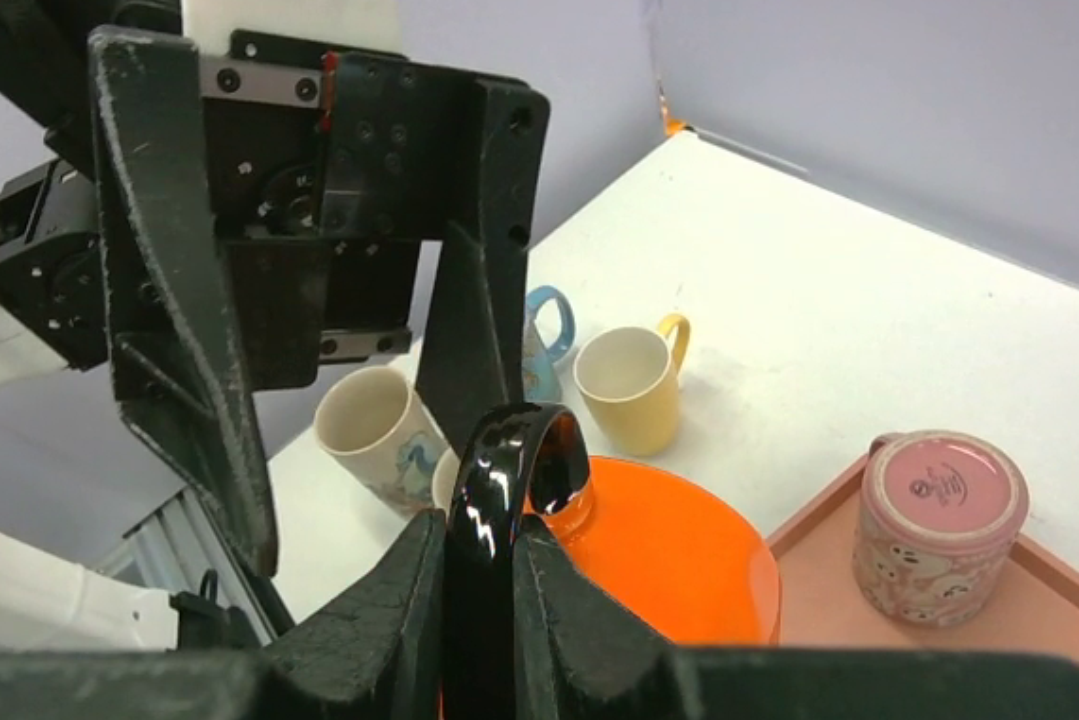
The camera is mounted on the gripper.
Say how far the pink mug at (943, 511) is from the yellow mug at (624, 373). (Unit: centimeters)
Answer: 28.8 centimeters.
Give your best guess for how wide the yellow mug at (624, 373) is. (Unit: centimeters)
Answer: 8.6 centimeters.
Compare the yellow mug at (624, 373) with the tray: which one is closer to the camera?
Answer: The tray.
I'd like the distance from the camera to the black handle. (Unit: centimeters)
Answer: 13.6 centimeters.
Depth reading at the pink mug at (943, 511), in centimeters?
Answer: 42.7 centimeters.
